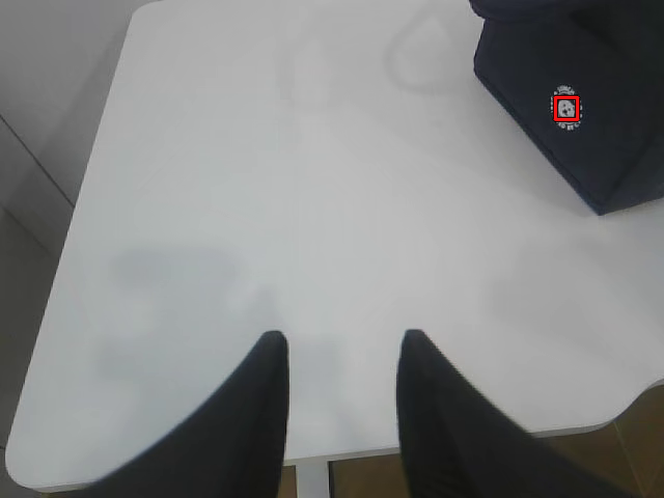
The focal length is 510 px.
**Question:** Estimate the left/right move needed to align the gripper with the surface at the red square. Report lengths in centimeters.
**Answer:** 17.8 cm to the right

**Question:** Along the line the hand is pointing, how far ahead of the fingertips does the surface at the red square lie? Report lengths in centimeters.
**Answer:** 30.8 cm

